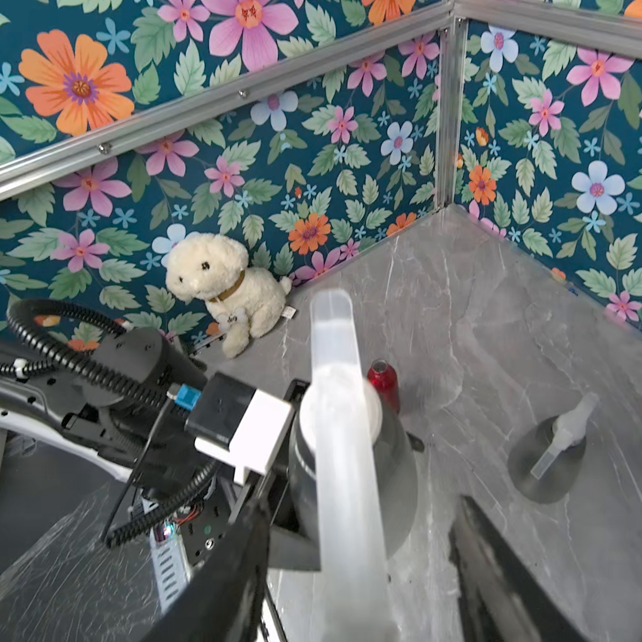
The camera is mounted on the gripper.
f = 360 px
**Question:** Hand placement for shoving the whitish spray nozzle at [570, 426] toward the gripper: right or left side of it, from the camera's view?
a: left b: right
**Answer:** b

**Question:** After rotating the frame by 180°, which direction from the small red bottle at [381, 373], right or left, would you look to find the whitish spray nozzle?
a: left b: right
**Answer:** a

